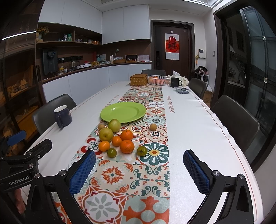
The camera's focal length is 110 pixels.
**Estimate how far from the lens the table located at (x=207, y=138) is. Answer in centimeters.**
About 33.8 centimeters

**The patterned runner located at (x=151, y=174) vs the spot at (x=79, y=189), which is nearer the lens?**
The spot at (x=79, y=189)

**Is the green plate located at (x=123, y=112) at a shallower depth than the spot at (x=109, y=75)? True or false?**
True

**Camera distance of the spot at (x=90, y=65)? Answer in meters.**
About 1.387 meters

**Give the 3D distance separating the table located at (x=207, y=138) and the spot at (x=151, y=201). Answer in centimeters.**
About 29.9 centimeters

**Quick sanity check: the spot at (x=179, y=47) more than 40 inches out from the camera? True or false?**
True

